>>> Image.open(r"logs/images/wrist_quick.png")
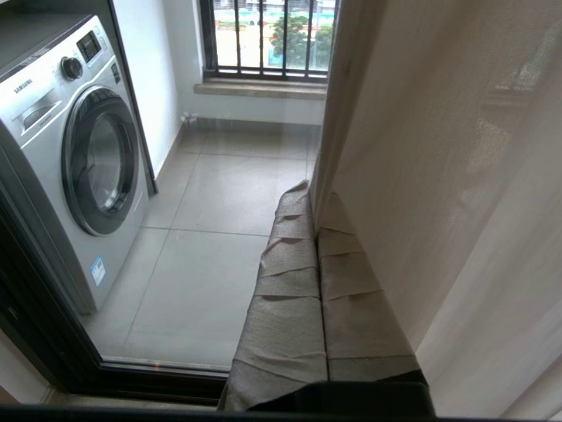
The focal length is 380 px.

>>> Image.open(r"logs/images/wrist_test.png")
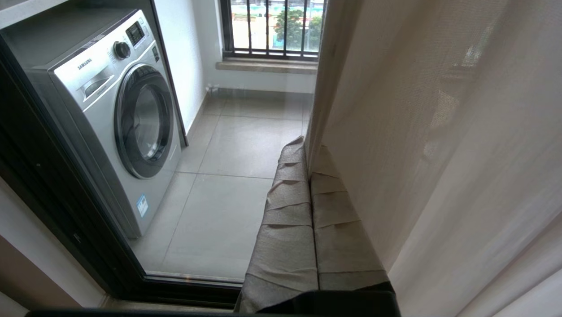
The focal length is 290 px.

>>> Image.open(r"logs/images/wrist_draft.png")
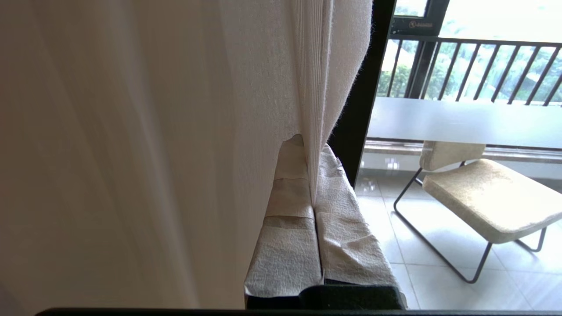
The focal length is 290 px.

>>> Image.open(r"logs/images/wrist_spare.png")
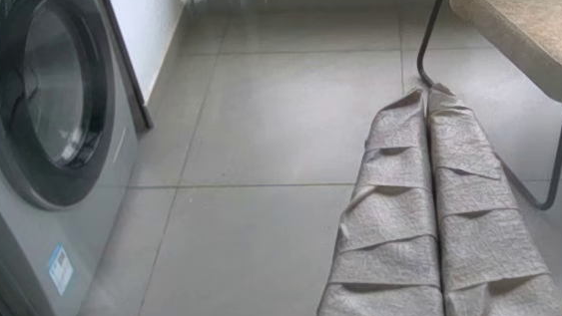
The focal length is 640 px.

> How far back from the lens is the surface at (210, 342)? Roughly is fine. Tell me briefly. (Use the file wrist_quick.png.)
112 centimeters, roughly.
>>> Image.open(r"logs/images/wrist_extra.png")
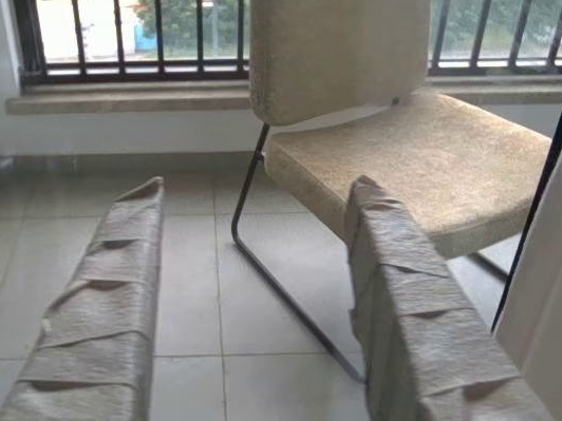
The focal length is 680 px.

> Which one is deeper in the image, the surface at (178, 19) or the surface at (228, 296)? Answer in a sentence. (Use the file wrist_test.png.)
The surface at (178, 19) lies farther out.
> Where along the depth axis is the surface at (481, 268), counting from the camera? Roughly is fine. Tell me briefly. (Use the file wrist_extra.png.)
Estimated at 165 centimeters.
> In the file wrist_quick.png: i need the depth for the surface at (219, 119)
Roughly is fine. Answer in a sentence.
It's about 184 centimeters away.
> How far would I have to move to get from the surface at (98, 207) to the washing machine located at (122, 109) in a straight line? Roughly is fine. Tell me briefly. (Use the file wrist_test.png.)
Close to 34 centimeters.
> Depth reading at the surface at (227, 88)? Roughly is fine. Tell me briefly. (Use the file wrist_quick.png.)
Looks like 173 centimeters.
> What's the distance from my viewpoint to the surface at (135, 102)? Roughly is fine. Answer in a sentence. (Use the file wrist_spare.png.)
I'd say 153 centimeters.
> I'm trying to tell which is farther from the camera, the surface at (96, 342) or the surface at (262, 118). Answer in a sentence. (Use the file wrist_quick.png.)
The surface at (262, 118) is the farther one.
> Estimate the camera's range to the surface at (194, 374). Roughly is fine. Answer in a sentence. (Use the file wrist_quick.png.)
The depth is 99 centimeters.
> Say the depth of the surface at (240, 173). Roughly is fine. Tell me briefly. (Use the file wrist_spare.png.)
Close to 148 centimeters.
